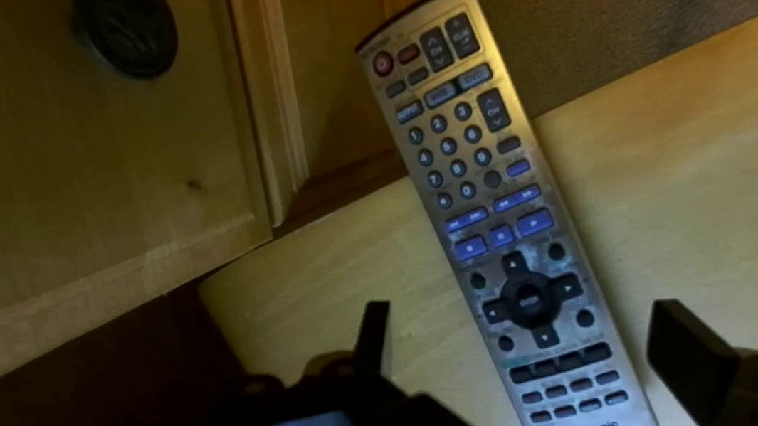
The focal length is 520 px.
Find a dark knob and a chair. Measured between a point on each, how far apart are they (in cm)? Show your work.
Dark knob: pixel (127, 33), depth ≈ 15.7 cm
Chair: pixel (736, 179), depth ≈ 17.4 cm
Gap in the image plane ≈ 19.7 cm
Depth gap = 17.4 − 15.7 = 1.7 cm
Distance = √(gap in the image plane² + depth gap²) = √(19.7² + 1.7²) = 19.8 cm
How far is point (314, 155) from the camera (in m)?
0.277
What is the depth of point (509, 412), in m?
0.236
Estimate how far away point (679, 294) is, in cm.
19.1
